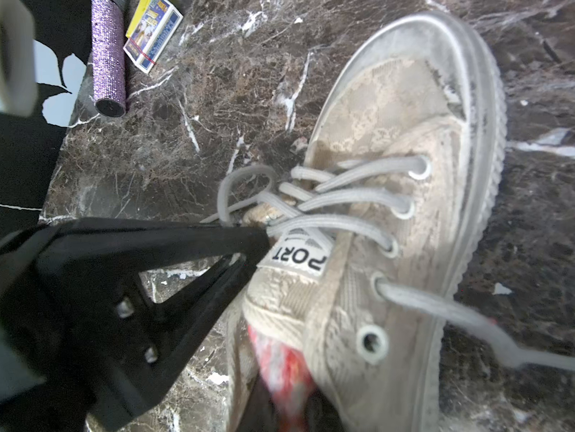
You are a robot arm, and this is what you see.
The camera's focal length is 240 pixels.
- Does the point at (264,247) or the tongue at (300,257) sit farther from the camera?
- That would be the point at (264,247).
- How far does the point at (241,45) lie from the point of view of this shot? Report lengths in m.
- Approximately 0.268 m.
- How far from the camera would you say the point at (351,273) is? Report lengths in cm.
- I'd say 7.8 cm.
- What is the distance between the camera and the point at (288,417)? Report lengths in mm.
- It's roughly 62 mm from the lens.
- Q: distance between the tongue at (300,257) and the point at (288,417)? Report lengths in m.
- Around 0.044 m.
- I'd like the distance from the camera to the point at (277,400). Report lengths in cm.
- Depth: 6.7 cm.
